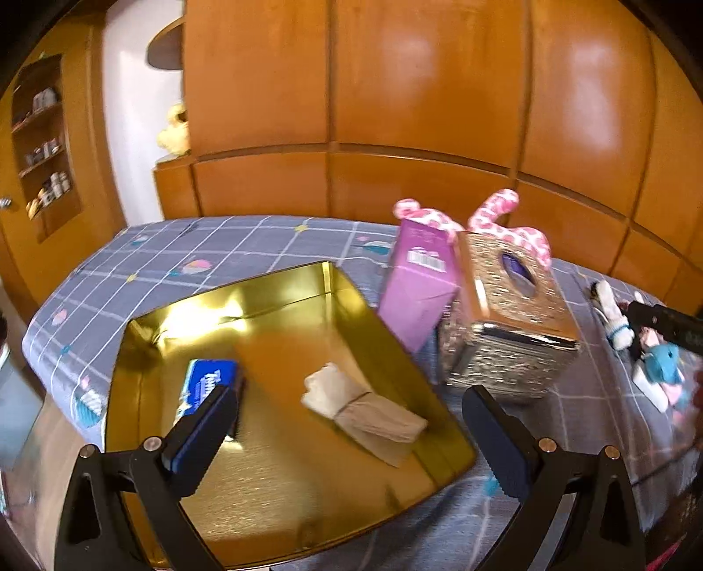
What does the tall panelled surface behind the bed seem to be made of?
It seems to be made of polished wood.
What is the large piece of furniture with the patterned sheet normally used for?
It is a bed, normally used for sleeping or resting.
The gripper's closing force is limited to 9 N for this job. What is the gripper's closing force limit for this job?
The closing force limit is 9 N.
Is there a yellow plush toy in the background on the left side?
Yes, a yellow plush toy is in the background on the left.
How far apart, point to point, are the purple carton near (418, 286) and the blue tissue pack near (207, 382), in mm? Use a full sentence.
The 3D distance between the purple carton near (418, 286) and the blue tissue pack near (207, 382) comes to 220 millimeters.
